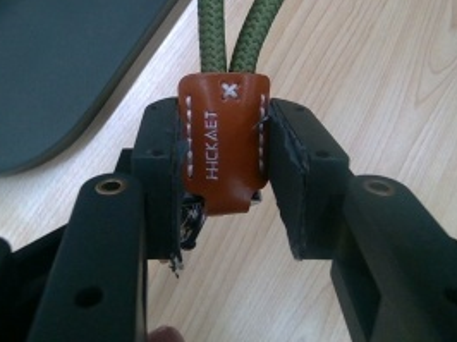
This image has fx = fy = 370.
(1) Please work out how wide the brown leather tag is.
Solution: approximately 2.1 cm
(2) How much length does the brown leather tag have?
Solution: approximately 3.7 cm
